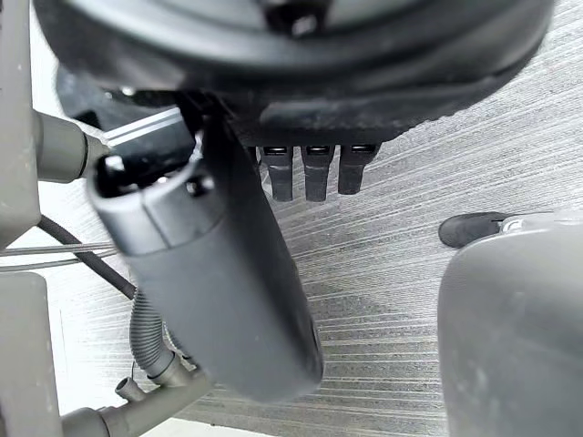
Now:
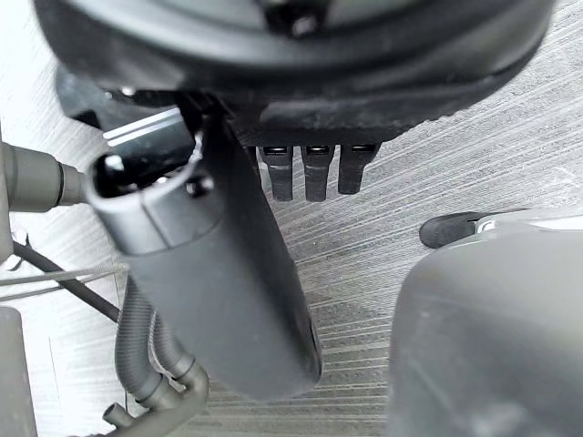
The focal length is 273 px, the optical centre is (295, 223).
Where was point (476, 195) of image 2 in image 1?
[502, 195]
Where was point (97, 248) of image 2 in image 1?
hidden
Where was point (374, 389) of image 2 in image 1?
[380, 383]
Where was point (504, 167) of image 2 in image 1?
[534, 168]
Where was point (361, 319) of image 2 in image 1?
[370, 313]
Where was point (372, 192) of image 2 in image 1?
[392, 185]
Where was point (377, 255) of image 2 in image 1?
[392, 250]
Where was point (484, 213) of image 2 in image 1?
[508, 214]
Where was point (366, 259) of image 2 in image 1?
[381, 253]
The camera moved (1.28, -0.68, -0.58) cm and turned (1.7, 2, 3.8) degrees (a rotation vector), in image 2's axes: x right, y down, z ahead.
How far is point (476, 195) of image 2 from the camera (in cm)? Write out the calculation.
In image 1: (502, 195)
Lens distortion: small
With the camera's turn undone = (502, 195) rotated by (-1.7, -2, -3.8) degrees = (485, 191)
Disparity in x = 485 - 476 = 9 px, too small to triangulate
Depth by eye ≈ 51.2 cm
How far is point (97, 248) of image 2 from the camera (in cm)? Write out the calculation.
In image 1: hidden, so can't triangulate
Depth by eye ≈ 111.6 cm
